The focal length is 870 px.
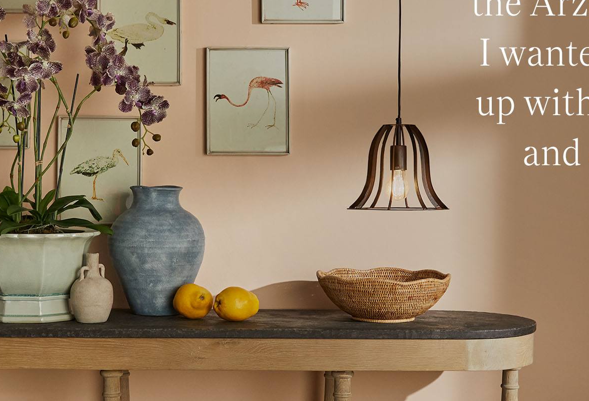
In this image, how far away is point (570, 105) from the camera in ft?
8.82

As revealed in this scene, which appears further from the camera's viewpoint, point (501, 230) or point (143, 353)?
point (501, 230)

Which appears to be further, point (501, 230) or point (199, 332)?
point (501, 230)

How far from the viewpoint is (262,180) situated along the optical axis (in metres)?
2.62

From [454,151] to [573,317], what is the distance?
2.00 ft

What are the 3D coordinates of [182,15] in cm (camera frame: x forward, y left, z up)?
(257, 34, 55)

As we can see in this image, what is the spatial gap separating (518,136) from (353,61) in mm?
543

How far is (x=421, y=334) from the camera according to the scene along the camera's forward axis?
223 centimetres

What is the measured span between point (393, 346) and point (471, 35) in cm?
100

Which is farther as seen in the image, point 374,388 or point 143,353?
point 374,388

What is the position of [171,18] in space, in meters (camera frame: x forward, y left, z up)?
(2.56, 0.37, 0.54)

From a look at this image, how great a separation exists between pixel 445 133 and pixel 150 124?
0.89 m

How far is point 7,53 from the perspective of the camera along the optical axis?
7.62 ft

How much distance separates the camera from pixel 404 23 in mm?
2631

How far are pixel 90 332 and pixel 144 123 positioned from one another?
0.59m

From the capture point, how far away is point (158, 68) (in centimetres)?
257

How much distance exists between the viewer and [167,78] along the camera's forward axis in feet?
8.43

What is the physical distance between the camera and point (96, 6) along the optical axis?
2523 millimetres

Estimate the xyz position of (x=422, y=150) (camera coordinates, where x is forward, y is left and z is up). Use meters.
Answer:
(2.42, -0.35, 0.14)

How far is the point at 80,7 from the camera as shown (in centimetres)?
235

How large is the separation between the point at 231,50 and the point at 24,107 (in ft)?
2.10
